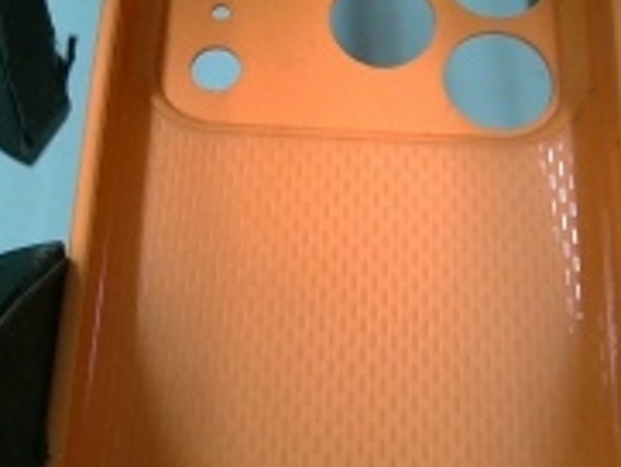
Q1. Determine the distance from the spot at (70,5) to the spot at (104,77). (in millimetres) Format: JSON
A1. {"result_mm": 142}

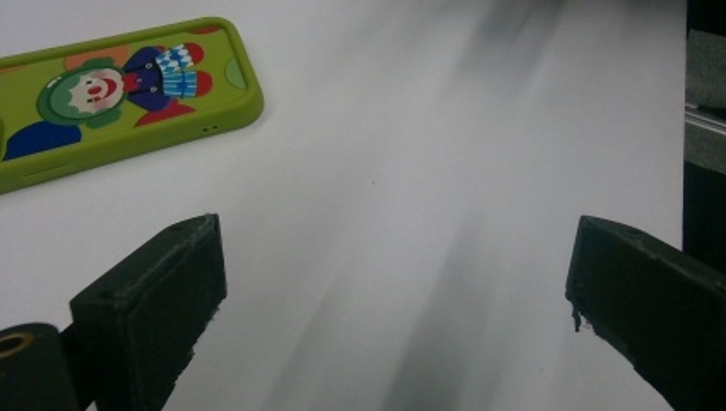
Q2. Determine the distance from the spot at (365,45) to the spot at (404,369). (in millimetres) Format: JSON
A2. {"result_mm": 176}

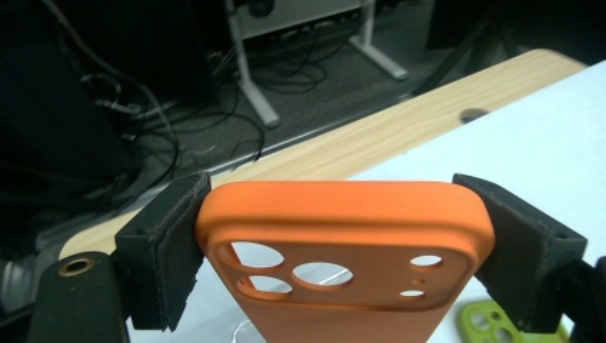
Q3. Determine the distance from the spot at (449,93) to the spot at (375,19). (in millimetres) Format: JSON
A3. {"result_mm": 1804}

